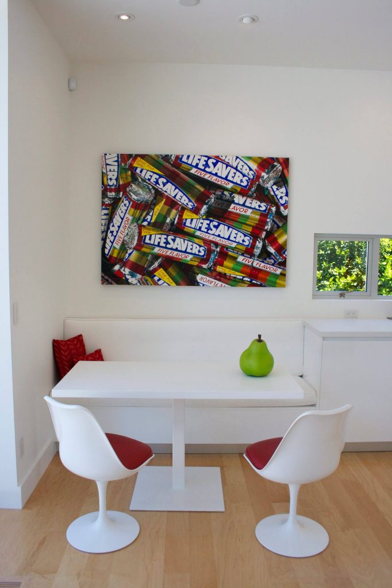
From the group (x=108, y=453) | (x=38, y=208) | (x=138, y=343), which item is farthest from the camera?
(x=138, y=343)

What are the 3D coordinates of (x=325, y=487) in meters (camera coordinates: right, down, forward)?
(0.74, 1.11, 2.88)

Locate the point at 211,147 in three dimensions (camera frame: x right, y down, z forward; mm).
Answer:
(110, -1055, 3605)

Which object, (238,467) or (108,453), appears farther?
(238,467)

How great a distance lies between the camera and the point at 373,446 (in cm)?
334

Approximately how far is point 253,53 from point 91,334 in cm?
219

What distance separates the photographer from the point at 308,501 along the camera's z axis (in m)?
2.72

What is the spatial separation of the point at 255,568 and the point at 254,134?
2764 millimetres

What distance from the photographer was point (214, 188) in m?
3.58

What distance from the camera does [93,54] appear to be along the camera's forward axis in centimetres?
339

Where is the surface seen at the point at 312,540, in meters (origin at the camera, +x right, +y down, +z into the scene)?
(0.54, 1.15, 2.34)

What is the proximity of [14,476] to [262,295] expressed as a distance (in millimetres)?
2056

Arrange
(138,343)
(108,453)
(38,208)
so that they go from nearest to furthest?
(108,453), (38,208), (138,343)

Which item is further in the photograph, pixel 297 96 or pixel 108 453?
pixel 297 96

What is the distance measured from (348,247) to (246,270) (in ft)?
2.77

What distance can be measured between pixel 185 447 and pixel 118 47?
2649 millimetres

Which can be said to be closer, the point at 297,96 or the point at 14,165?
the point at 14,165

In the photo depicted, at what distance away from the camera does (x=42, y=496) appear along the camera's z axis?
107 inches

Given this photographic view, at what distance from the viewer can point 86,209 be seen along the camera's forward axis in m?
3.59

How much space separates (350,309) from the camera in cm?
376

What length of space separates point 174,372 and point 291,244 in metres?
1.58

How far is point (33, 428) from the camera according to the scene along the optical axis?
2.85 metres

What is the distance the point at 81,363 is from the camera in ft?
9.27
